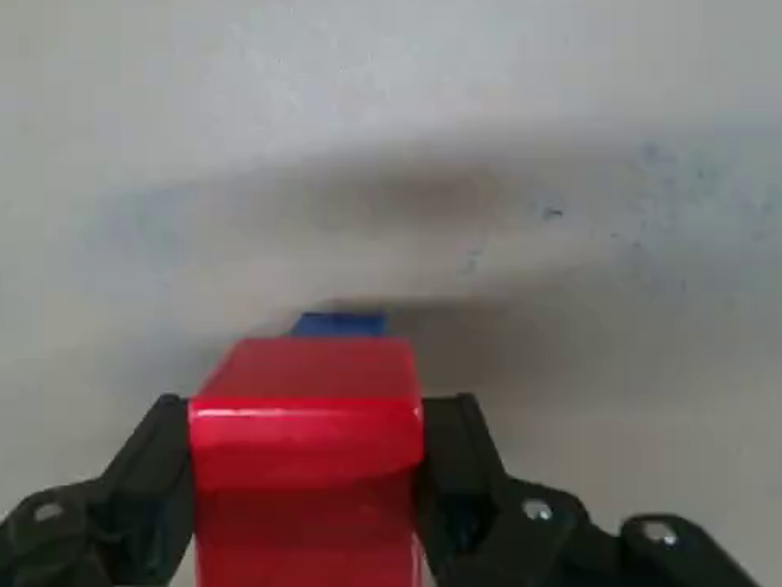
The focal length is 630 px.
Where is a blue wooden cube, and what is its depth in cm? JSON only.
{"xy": [337, 323], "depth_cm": 22.1}
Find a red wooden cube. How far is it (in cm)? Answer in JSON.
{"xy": [308, 449], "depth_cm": 12.1}
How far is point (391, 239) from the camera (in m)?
0.228
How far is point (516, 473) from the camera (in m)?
0.238
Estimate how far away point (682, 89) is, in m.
0.214
